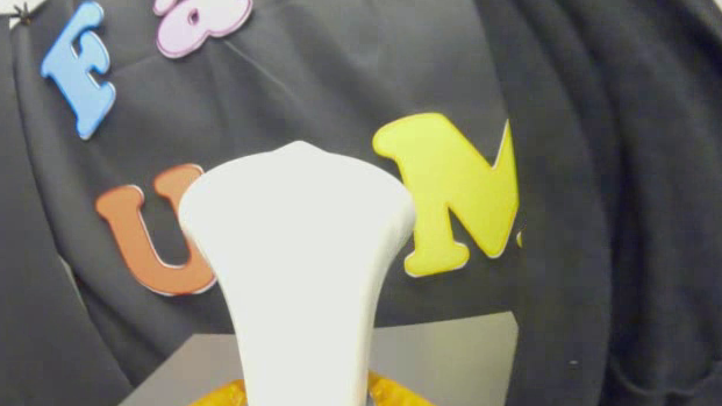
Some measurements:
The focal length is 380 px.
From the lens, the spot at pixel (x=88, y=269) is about 66 centimeters away.
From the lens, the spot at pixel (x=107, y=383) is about 64 centimeters away.
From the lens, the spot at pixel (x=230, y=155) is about 63 centimeters away.
